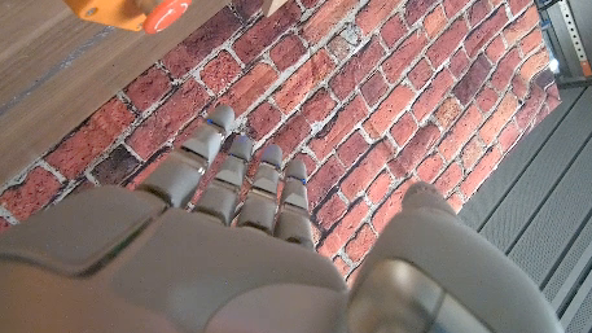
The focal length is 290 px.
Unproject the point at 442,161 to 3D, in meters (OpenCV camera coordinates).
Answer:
(0.429, -0.015, 0.841)

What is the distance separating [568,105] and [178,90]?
2516 mm

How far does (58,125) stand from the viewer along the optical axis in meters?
0.473

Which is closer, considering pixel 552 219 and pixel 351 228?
pixel 351 228

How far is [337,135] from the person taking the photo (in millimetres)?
738

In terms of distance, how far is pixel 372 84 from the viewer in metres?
0.758

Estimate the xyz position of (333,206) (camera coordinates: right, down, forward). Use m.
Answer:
(0.099, 0.096, 0.755)

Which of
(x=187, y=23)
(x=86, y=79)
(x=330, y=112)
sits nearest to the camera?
(x=86, y=79)

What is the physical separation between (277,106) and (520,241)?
1583mm

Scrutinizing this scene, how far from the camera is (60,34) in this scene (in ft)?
0.904

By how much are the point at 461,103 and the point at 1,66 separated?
0.982 metres

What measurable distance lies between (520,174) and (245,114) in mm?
1899

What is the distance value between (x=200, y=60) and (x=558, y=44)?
248.0cm

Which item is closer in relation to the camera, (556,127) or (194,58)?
(194,58)

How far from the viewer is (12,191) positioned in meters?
0.532

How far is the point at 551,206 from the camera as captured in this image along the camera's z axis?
62.05 inches

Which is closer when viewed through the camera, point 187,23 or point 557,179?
point 187,23

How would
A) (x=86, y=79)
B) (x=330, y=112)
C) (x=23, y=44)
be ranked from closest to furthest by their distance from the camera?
(x=23, y=44) → (x=86, y=79) → (x=330, y=112)

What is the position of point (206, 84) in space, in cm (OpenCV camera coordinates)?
(-19.6, -16.7, 62.8)

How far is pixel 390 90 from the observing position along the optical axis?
2.553 feet

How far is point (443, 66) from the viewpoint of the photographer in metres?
0.844

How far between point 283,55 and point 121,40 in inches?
14.49

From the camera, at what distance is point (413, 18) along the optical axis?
2.604ft
